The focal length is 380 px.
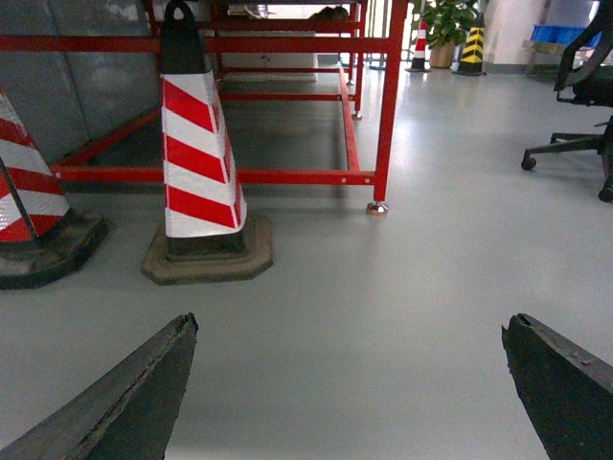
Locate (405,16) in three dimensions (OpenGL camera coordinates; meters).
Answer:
(0.256, 0.612, -1.055)

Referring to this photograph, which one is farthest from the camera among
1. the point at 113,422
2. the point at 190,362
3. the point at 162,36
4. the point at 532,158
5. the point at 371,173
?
the point at 532,158

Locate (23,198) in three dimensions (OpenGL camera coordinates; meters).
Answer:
(-0.763, 0.101, -1.000)

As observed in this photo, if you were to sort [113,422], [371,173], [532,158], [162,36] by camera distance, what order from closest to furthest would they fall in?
[113,422]
[162,36]
[371,173]
[532,158]

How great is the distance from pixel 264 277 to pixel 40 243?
628 mm

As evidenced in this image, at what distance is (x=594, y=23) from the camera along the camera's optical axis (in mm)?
1457

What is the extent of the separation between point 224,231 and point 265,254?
0.452 ft

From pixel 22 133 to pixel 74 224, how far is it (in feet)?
0.962

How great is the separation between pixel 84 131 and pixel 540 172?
2131mm

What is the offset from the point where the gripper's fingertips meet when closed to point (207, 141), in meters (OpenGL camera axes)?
(-0.276, 0.265, -0.863)

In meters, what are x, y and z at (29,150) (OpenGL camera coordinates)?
(-0.773, 0.235, -1.034)

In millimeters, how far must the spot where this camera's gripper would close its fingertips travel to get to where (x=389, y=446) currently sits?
674

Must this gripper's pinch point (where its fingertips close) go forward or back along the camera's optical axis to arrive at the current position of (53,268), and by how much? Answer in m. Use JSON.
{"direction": "forward", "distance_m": 0.925}

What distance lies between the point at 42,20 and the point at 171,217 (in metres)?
1.180

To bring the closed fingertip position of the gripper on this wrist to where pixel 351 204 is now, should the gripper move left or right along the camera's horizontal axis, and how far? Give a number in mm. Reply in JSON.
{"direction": "right", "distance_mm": 138}

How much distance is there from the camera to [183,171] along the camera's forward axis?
984mm

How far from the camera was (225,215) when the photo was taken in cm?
104.6

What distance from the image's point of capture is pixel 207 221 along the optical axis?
104.5 cm

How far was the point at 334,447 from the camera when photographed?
66.5cm

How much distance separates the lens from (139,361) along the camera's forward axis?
0.081 m

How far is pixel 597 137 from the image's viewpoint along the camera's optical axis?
5.515 feet

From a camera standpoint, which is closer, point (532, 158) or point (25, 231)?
point (25, 231)

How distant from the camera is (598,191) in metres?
1.584

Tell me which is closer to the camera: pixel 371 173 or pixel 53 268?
pixel 53 268

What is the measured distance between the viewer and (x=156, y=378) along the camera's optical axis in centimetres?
8.3

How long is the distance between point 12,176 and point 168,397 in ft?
3.836

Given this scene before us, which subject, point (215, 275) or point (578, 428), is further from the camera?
point (215, 275)
